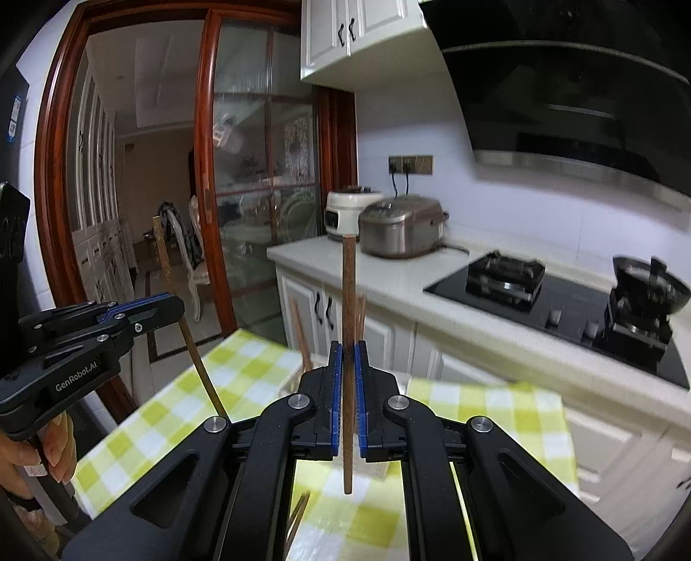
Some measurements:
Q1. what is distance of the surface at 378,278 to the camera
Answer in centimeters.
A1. about 78.6cm

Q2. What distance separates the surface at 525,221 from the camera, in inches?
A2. about 33.1in

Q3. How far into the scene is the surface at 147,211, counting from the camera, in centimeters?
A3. about 387.2cm

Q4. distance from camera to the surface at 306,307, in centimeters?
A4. about 107.6cm

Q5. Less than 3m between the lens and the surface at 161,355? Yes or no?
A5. yes

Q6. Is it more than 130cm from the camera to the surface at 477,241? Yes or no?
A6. no

